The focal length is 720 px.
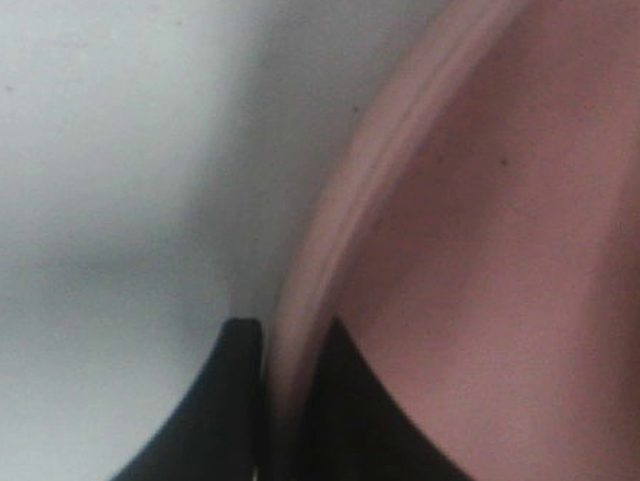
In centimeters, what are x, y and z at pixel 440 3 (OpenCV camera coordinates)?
(1.8, -3.6, 11.0)

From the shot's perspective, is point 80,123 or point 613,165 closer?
point 80,123

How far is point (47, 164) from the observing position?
0.102 metres

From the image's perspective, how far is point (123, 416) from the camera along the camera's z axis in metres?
0.123

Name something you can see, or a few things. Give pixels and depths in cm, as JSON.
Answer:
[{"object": "pink plate", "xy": [493, 225], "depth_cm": 12.2}]

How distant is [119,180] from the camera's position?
0.349 feet

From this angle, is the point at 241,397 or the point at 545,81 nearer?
the point at 241,397

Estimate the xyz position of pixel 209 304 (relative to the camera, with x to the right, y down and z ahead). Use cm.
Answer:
(-1.8, 1.1, 11.9)

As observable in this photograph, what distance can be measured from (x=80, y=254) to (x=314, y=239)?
0.036 m

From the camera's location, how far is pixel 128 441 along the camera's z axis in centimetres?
12.5

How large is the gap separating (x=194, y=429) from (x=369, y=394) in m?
0.023

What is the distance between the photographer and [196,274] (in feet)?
0.381

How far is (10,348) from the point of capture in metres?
0.112

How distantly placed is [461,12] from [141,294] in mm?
66

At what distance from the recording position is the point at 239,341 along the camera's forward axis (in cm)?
10.6

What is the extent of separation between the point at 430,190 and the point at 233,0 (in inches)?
1.67

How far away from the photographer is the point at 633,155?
0.124 metres

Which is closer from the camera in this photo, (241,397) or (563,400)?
(241,397)
